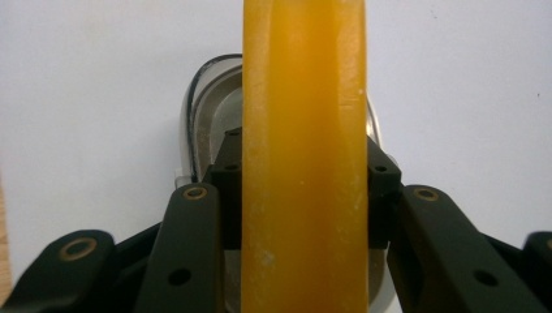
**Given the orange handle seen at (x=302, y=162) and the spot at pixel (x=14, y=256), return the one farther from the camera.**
spot at pixel (x=14, y=256)

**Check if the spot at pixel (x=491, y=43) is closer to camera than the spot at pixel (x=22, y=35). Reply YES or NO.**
NO.

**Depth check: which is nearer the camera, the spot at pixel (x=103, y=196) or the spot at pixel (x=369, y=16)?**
spot at pixel (x=103, y=196)

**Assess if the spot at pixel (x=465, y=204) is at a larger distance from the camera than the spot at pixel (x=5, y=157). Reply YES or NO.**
YES.

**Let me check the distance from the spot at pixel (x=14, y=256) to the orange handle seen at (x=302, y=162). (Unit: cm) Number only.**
15.2

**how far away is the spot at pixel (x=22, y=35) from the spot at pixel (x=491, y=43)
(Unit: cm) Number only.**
31.4

